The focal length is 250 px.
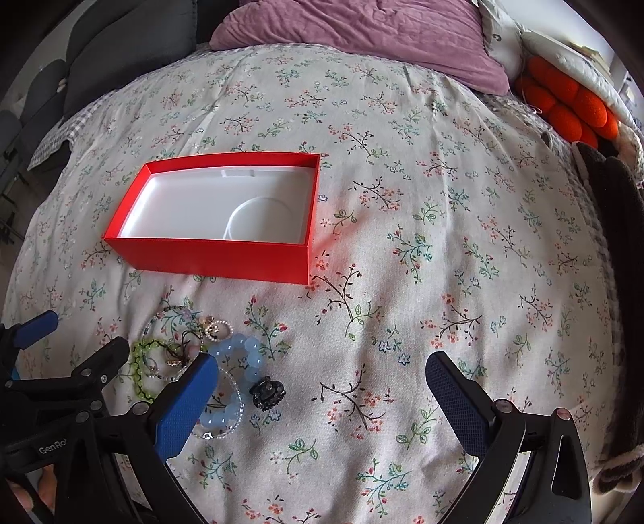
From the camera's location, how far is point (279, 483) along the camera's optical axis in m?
0.13

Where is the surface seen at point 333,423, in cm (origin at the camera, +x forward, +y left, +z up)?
(15.6, -0.8, -9.9)

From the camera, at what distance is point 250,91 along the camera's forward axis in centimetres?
29.9

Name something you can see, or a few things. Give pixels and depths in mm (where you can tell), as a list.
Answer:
- orange cushion (568, 105)
- small pearl ring (217, 327)
- purple pillow (362, 36)
- black hair clip (267, 392): 153 mm
- pale blue beaded bracelet (244, 353)
- bed (442, 250): 221 mm

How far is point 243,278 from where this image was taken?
0.645ft

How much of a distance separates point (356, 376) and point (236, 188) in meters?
0.18

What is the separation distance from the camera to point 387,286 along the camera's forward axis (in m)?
0.20

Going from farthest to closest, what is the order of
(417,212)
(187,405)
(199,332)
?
1. (417,212)
2. (199,332)
3. (187,405)

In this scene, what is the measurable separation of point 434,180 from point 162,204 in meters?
0.29

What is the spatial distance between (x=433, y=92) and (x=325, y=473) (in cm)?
53.6

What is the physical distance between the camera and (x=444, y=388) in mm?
86

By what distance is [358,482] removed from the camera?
136 mm

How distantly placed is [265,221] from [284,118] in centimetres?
20.4

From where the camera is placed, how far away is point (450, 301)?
0.650 feet

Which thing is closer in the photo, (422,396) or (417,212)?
(422,396)

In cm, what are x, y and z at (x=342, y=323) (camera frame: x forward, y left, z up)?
(18.7, -1.5, -3.1)

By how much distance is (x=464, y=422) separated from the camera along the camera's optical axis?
0.224 ft

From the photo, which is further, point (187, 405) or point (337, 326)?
point (337, 326)
